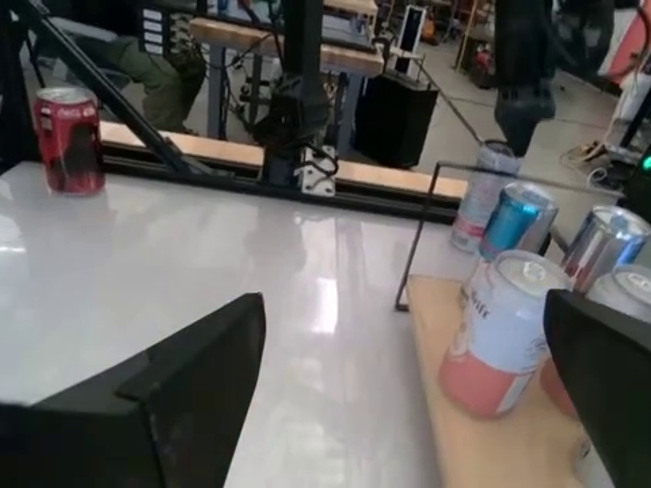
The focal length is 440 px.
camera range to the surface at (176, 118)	2603mm
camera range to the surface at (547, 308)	104mm
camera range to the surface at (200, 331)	84mm
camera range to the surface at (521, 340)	287mm
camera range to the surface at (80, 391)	64mm
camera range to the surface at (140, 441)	60mm
